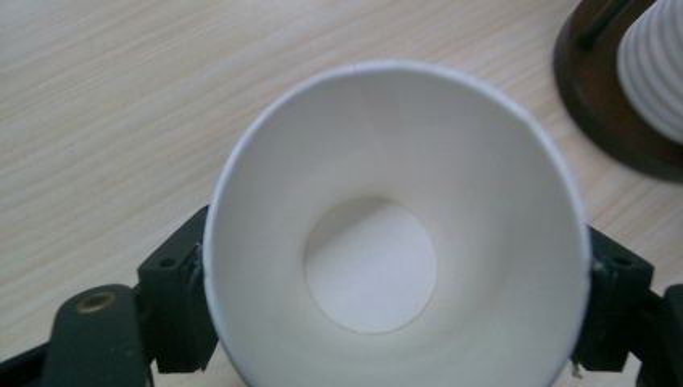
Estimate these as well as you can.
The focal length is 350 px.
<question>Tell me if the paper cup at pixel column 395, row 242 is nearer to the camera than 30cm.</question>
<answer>yes</answer>
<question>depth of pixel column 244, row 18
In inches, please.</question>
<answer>Roughly 7in.</answer>
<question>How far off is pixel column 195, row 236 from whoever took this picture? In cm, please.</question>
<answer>The camera is 7cm from pixel column 195, row 236.</answer>
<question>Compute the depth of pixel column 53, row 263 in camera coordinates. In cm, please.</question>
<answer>14cm or so.</answer>
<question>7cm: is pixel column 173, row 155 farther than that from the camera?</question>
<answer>yes</answer>
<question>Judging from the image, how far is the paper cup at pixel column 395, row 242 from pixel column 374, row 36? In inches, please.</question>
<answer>The distance is about 4in.</answer>
